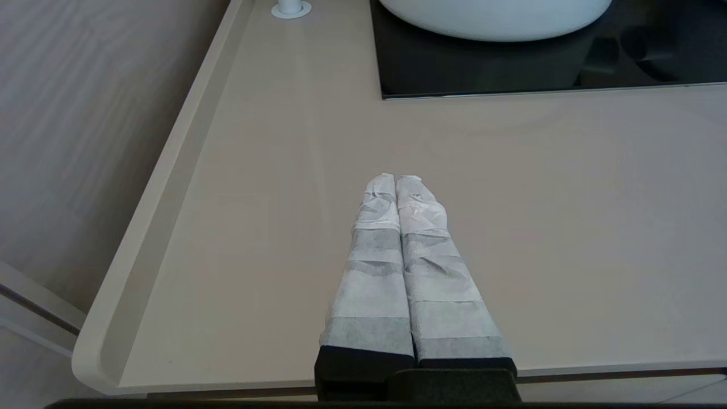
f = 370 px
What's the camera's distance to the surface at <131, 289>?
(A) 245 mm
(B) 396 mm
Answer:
A
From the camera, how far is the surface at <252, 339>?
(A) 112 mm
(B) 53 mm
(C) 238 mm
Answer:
C
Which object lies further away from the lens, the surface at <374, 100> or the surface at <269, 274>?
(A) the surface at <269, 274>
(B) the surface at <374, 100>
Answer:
B
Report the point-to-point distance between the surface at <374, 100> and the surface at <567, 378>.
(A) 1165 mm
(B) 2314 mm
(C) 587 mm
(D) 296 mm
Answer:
D
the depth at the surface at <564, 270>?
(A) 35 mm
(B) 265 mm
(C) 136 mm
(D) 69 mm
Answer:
B
